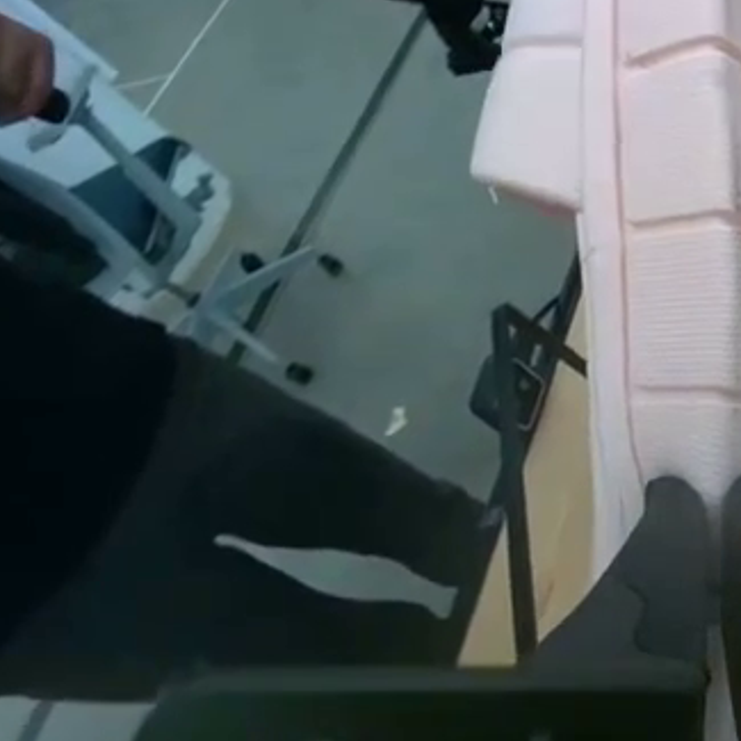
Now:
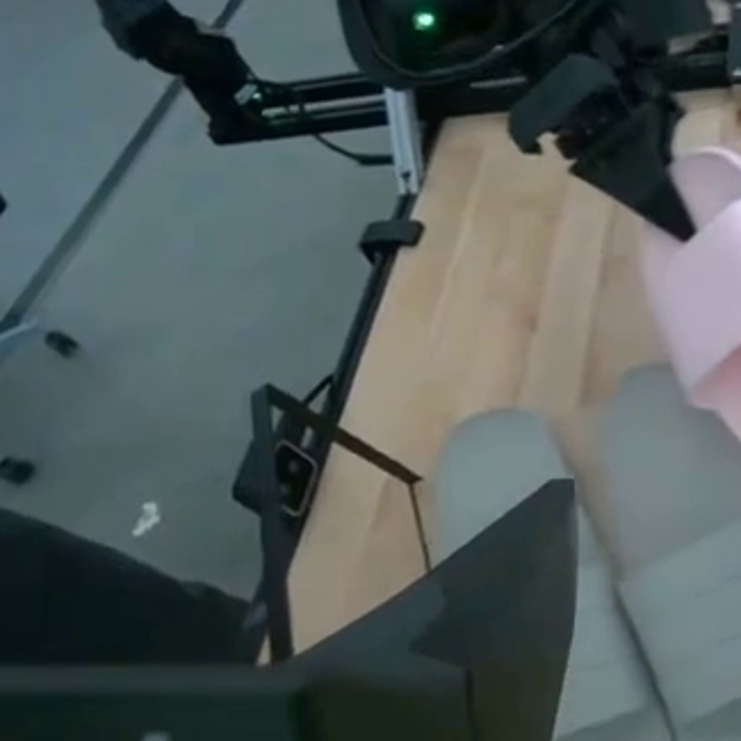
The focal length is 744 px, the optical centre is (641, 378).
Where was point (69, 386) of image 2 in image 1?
[338, 303]
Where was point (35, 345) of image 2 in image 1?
[311, 266]
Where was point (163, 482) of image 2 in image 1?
[409, 390]
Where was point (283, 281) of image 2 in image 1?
[510, 208]
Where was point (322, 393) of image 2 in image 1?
[550, 313]
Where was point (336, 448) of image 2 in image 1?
[562, 366]
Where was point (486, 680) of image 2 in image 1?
on the gripper
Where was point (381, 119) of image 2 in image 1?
hidden
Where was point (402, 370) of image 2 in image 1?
hidden
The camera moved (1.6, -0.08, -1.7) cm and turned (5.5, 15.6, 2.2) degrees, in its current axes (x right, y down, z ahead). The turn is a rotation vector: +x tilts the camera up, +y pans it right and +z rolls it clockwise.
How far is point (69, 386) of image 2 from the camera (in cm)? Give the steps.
In image 1: (338, 303)
Lens distortion: too large to triangulate
Depth ≈ 198.1 cm
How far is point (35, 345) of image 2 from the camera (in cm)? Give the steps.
In image 1: (311, 266)
Lens distortion: too large to triangulate
Depth ≈ 209.8 cm
